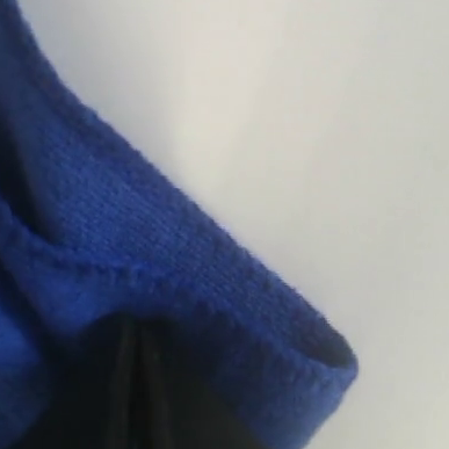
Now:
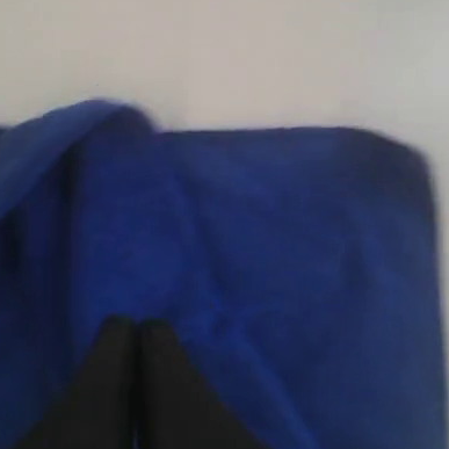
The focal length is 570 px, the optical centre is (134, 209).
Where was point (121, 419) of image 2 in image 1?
on the gripper
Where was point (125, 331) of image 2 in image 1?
on the gripper
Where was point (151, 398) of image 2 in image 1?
on the gripper
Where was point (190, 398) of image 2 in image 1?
on the gripper
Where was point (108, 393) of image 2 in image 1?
on the gripper
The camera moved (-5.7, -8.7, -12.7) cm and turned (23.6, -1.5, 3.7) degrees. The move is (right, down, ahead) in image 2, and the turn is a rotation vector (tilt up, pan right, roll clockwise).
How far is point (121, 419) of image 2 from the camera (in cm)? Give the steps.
Same point in image 1: it moves with the camera, so can't triangulate
Depth ≈ 8.1 cm
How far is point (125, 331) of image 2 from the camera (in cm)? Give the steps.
Same point in image 1: it moves with the camera, so can't triangulate
Depth ≈ 10.7 cm
